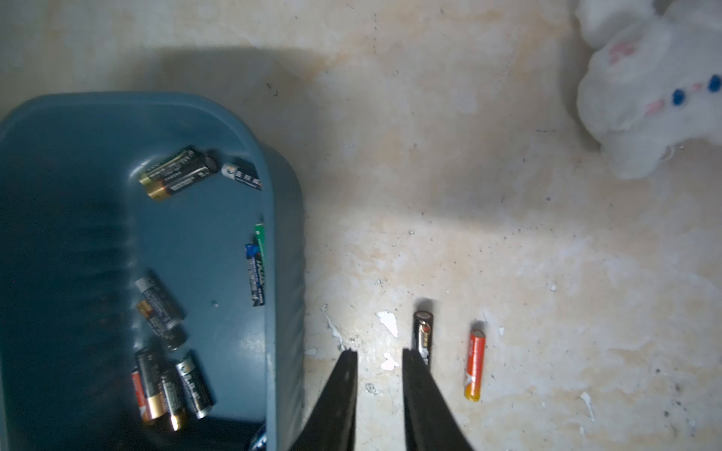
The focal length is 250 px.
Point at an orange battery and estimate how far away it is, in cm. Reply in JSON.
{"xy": [477, 340], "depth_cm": 16.7}
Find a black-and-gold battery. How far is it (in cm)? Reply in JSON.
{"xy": [201, 166], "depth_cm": 17.3}
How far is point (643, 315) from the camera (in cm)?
16.4
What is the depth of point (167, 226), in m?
0.19
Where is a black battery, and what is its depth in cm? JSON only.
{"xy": [189, 371], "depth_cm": 19.0}
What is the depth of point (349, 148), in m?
0.18
